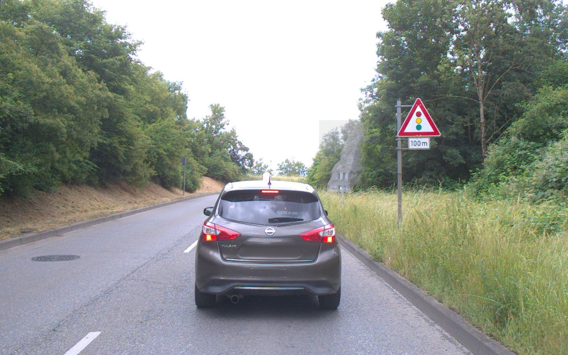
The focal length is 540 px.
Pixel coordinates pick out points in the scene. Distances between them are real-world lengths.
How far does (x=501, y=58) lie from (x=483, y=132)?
525cm

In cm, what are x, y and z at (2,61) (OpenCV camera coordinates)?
(-775, -304, 1480)

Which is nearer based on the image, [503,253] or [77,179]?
[503,253]

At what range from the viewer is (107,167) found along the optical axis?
27.5 m

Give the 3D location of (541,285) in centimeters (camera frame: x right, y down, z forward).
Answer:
(225, 90, 467)

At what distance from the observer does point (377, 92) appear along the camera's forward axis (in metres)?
34.1

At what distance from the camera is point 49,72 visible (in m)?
15.6

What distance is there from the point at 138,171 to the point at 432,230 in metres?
25.1

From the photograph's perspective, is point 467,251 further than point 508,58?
No

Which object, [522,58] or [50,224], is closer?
[50,224]

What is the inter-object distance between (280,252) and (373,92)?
29.4 meters

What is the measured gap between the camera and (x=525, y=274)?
5011mm

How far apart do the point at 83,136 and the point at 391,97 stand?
792 inches

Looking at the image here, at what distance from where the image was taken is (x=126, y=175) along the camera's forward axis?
30295 mm

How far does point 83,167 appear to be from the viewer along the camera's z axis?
24.2 m

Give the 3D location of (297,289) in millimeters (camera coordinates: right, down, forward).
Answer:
(147, 1180, 5940)

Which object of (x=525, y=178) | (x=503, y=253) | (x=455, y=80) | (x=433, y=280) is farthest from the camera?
(x=455, y=80)

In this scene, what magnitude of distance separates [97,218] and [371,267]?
35.1 ft

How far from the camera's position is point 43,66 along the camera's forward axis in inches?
651

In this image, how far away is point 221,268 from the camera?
5924 mm

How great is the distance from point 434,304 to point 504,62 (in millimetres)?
27182

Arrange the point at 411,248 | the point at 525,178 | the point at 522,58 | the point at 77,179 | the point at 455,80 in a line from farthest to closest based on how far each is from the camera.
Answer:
the point at 522,58, the point at 455,80, the point at 77,179, the point at 525,178, the point at 411,248

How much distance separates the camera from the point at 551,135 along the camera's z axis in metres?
22.1
